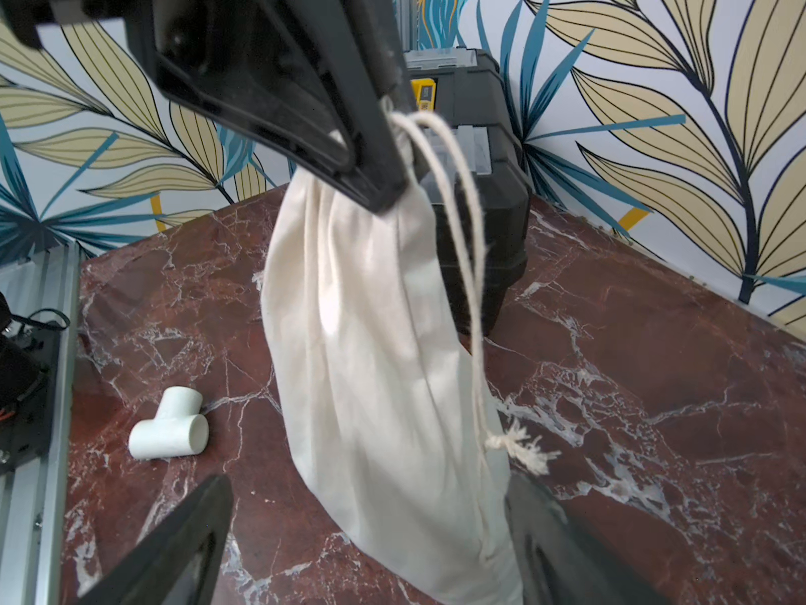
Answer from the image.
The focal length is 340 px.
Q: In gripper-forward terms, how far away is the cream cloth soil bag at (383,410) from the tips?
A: 30mm.
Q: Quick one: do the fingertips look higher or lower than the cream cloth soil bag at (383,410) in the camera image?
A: Lower.
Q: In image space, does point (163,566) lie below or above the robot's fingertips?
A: Below.
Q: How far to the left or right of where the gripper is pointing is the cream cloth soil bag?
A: 5mm to the right.
